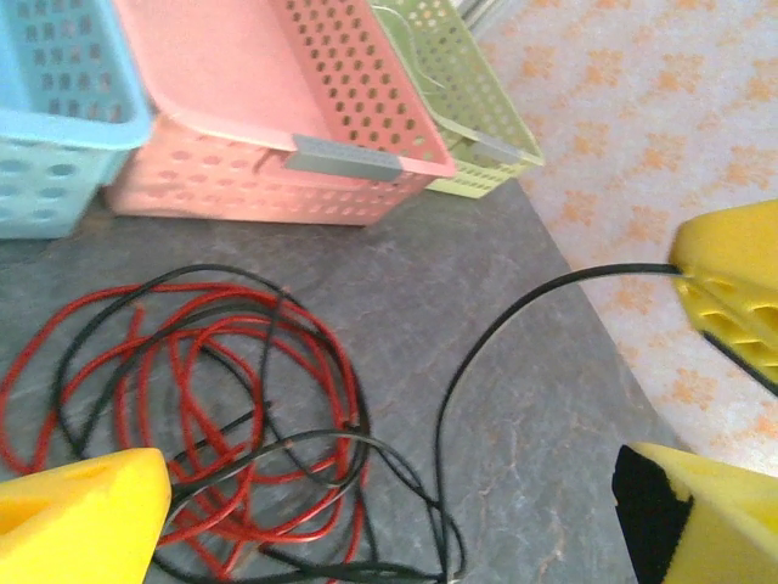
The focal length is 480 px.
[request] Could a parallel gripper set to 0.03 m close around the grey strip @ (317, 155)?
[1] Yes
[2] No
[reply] 1
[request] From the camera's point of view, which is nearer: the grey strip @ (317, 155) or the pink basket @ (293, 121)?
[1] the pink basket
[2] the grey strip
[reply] 2
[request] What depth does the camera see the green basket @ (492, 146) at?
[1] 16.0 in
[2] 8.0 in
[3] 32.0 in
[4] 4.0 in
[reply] 1
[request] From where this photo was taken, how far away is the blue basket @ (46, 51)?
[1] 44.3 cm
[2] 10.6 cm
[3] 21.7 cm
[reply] 3
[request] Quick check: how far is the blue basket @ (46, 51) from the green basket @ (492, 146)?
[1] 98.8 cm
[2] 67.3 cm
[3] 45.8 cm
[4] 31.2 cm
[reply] 4
